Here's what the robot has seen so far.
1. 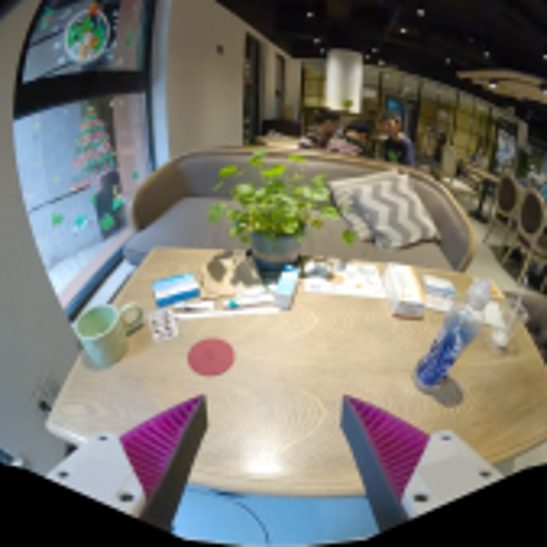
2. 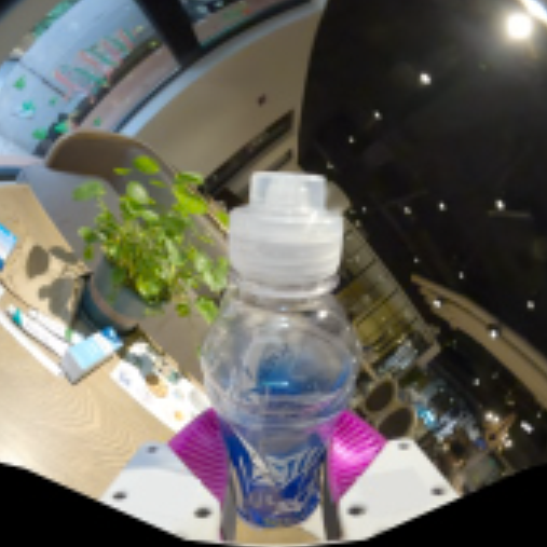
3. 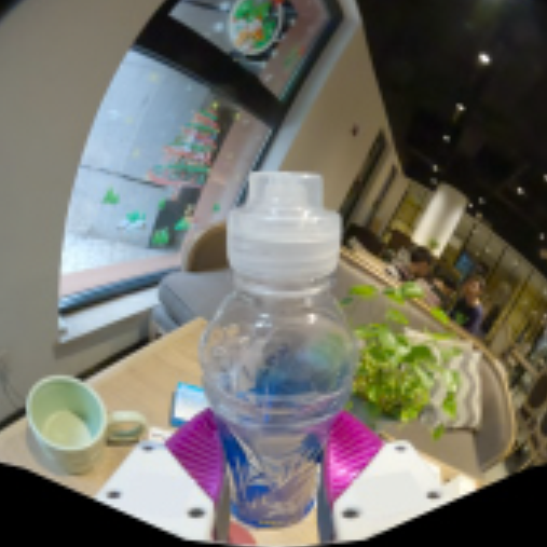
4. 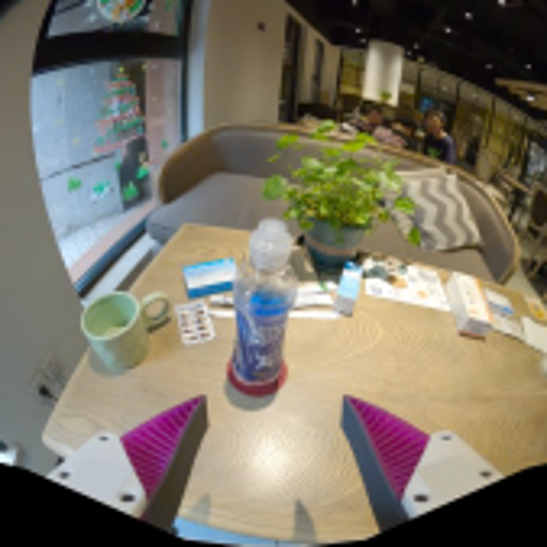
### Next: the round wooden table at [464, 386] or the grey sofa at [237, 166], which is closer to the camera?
The round wooden table.

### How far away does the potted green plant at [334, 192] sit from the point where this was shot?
Roughly 0.50 m.

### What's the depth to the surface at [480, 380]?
Roughly 0.40 m.

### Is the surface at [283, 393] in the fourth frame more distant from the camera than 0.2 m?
Yes.

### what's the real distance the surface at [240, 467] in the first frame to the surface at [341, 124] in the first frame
Roughly 2.59 m.

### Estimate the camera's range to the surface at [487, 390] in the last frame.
Roughly 0.38 m.

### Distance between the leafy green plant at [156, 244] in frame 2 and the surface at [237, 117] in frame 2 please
Roughly 2.62 m.

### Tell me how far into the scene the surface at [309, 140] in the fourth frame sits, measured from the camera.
Roughly 1.42 m.

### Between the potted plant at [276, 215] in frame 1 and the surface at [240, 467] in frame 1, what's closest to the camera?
The surface at [240, 467] in frame 1.

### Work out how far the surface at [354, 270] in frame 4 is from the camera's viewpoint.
Roughly 0.56 m.

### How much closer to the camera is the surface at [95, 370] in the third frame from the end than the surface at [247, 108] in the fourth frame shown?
1.95 m.

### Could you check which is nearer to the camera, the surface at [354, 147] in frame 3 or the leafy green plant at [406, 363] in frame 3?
The leafy green plant at [406, 363] in frame 3.

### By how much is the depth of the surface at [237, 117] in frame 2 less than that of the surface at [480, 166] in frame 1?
2.12 m.

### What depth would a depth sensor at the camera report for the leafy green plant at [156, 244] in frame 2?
Roughly 0.39 m.

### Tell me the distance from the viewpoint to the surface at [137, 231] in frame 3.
Roughly 1.12 m.

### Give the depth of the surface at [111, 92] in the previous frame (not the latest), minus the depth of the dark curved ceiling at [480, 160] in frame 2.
-1.47 m.

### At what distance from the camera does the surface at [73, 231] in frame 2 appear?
Roughly 0.80 m.

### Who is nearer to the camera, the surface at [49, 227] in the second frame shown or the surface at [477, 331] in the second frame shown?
The surface at [49, 227] in the second frame shown.

